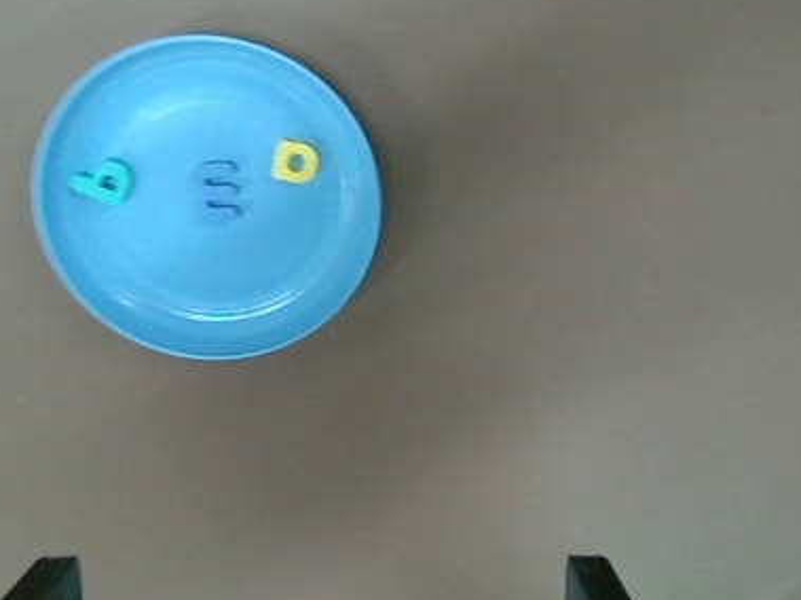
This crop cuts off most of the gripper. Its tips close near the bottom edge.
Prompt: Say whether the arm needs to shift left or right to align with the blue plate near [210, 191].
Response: left

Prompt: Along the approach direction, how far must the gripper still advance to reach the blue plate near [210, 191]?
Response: about 0.331 m

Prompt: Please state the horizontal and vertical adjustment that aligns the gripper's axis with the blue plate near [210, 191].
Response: left 0.090 m and up 0.077 m

